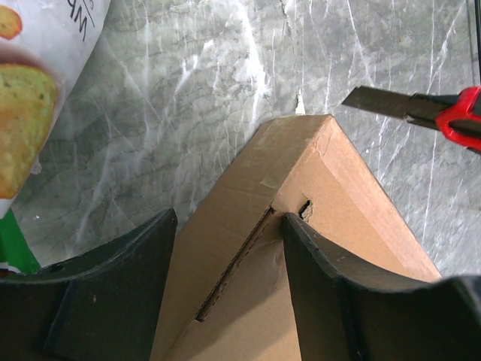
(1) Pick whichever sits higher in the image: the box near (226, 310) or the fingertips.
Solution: The fingertips are higher in the image.
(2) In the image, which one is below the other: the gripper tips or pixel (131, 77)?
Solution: The gripper tips appear below pixel (131, 77) in the image.
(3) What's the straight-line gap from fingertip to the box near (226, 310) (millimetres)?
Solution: Measured at the fingertips, my distance to the box is 44 mm.
